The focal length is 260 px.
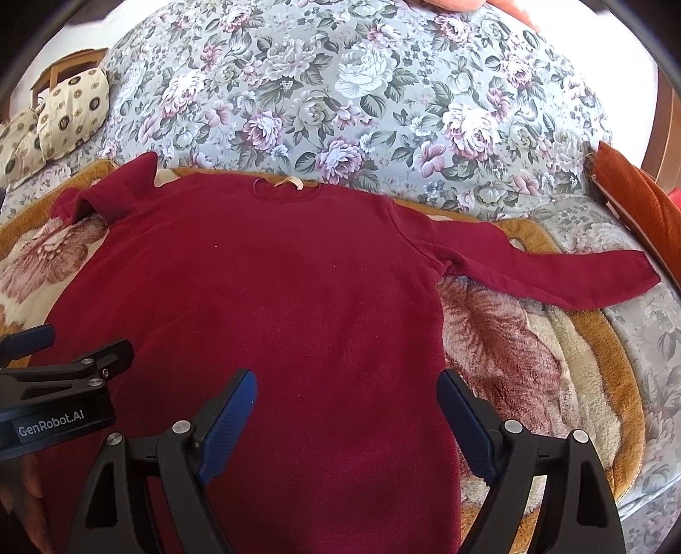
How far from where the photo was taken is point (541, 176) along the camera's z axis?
33.3 cm

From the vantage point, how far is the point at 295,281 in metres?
0.192

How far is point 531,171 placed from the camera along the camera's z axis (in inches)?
13.24
